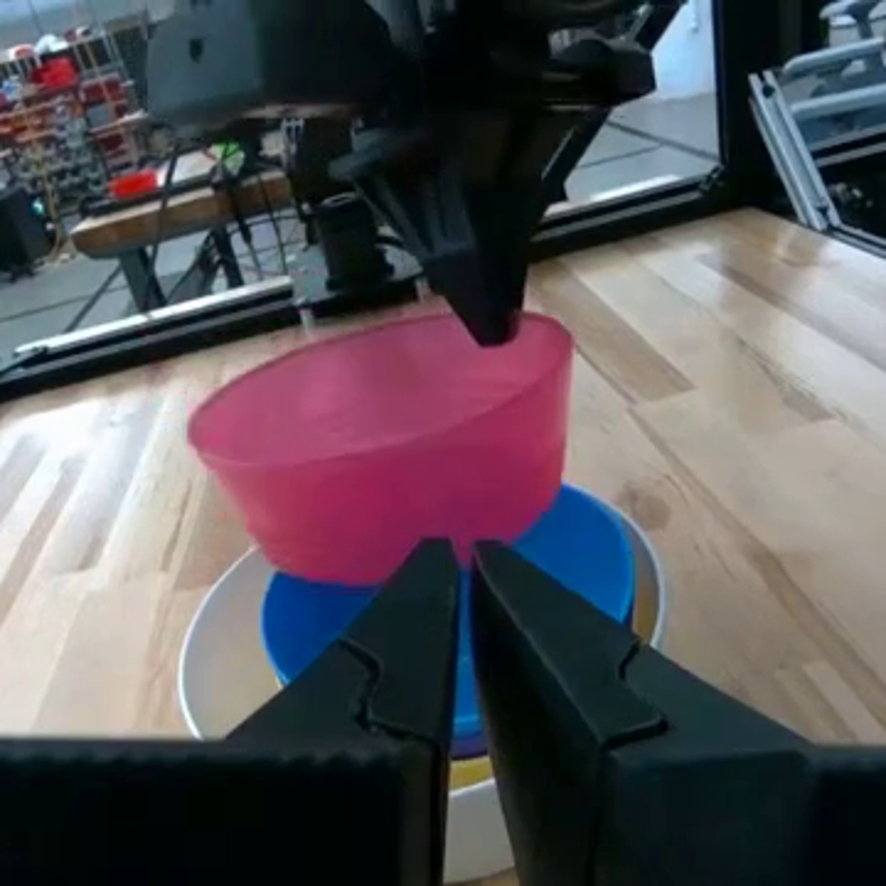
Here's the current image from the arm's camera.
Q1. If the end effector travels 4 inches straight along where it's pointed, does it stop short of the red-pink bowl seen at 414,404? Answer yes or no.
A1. Yes

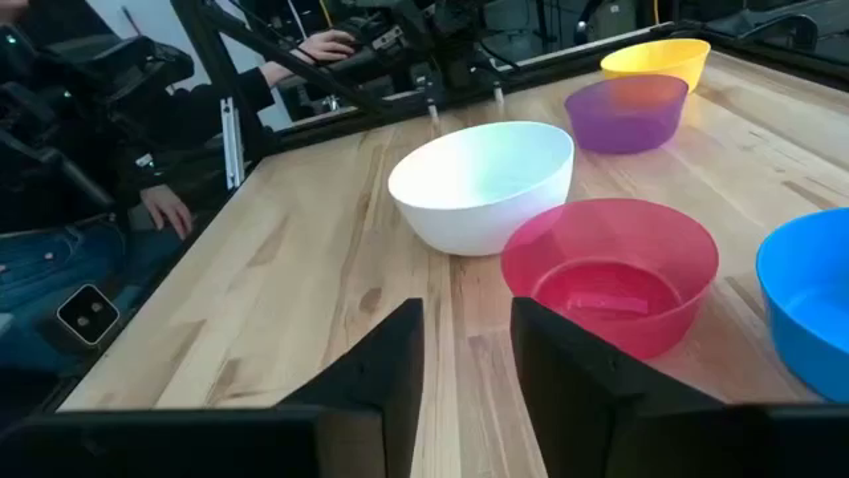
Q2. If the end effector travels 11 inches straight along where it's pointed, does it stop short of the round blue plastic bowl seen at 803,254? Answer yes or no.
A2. No

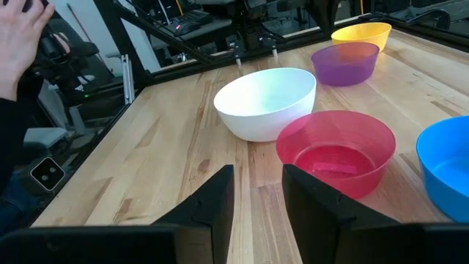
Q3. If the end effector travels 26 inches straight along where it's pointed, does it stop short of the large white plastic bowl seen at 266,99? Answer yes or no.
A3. No

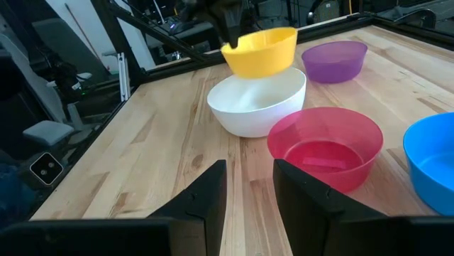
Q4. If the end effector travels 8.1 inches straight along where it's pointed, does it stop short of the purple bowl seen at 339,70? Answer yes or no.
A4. Yes

